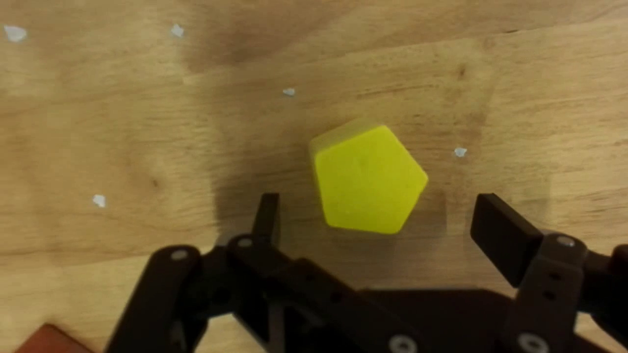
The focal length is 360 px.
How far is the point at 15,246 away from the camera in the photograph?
0.591 ft

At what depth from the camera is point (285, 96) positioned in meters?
0.17

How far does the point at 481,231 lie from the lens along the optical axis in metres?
0.15

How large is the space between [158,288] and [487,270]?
0.16 meters

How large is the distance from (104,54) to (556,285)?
0.19 metres

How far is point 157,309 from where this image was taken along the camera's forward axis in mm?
85

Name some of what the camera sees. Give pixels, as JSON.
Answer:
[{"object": "yellow block", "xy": [368, 181]}]

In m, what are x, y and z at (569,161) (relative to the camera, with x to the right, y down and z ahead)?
(0.124, -0.008, 0.176)

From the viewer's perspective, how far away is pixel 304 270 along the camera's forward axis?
93 mm

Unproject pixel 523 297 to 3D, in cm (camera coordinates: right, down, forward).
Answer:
(4.8, 2.7, 8.2)

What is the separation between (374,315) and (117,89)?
5.98 inches

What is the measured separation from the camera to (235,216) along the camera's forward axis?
0.18m

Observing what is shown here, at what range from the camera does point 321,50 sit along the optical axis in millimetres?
162

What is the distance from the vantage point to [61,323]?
0.624 feet

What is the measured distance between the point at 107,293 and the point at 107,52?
0.395 ft
